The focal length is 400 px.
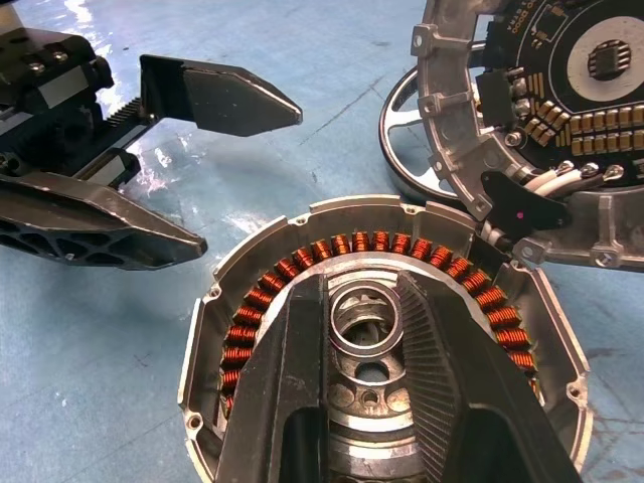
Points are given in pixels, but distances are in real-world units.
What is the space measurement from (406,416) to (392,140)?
0.140 meters

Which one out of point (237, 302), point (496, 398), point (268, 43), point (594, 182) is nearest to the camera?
point (496, 398)

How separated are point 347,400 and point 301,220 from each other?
5.6 centimetres

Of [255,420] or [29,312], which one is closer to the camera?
[255,420]

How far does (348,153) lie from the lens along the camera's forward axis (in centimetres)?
19.2

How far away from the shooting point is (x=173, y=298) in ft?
0.488

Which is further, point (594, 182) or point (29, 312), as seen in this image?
point (29, 312)

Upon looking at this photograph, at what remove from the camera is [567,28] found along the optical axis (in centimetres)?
8.6

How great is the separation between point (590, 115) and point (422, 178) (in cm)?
7.1

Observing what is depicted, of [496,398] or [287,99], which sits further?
[287,99]

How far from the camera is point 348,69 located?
0.798ft

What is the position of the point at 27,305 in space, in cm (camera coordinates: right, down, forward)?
(-11.2, 2.5, 15.3)

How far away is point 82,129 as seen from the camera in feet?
0.494

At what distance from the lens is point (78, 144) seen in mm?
151

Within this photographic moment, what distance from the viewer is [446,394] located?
6.5 centimetres

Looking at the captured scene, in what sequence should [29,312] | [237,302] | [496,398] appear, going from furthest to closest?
[29,312] > [237,302] > [496,398]

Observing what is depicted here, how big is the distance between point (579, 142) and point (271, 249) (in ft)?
0.278

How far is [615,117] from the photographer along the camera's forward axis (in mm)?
84

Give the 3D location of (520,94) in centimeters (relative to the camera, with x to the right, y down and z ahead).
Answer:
(5.1, -3.7, 9.8)

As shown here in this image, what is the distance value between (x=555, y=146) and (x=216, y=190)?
138mm

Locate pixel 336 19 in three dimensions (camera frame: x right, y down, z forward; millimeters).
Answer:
(16, -167, 298)

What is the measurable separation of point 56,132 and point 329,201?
0.101 meters

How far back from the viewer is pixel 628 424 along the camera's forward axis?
10.6cm
